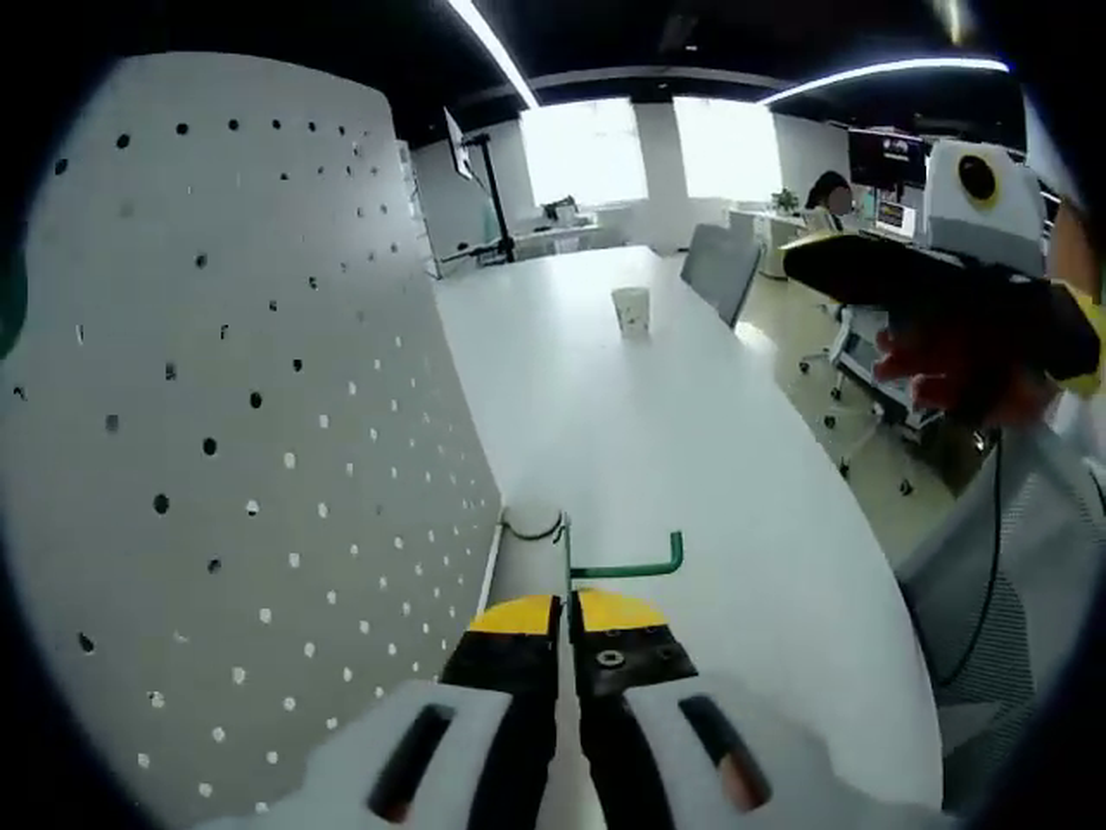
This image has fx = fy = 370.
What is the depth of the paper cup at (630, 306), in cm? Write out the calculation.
Actual span ≈ 8.9 cm
Opposite edges: (630, 287), (630, 336)
Apparent span = 336 - 287 = 49 px
Distance from the camera = focal length × actual span / apparent span = 370 × 8.9 / 49 = 67.2 cm
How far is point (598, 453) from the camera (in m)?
0.40
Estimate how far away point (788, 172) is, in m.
3.83
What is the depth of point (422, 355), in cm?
22.1
